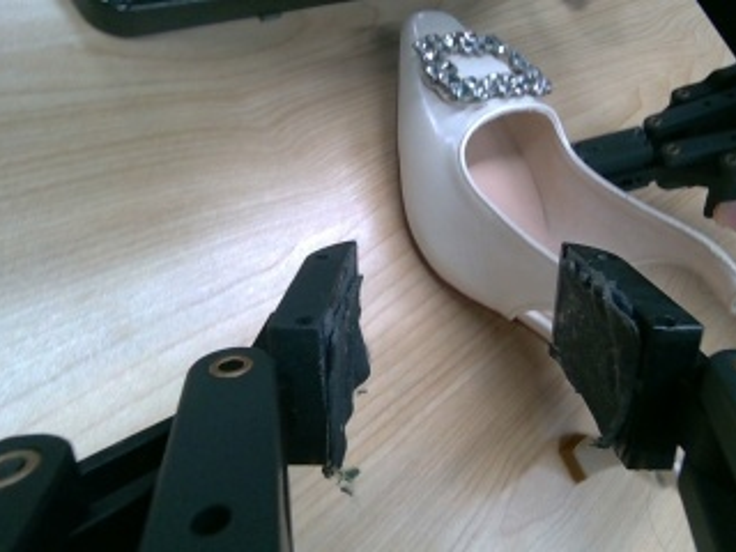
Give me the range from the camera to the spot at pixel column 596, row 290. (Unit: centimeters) Roughly 8.6 centimeters from the viewpoint.
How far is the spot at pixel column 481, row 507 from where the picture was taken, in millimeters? Roughly 178 millimeters.
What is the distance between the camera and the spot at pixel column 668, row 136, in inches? Somewhere near 8.4 inches.
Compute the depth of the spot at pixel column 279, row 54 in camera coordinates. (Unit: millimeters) Approximately 213 millimeters.
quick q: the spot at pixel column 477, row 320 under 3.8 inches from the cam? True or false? False
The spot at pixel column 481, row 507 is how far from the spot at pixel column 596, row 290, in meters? 0.123 meters
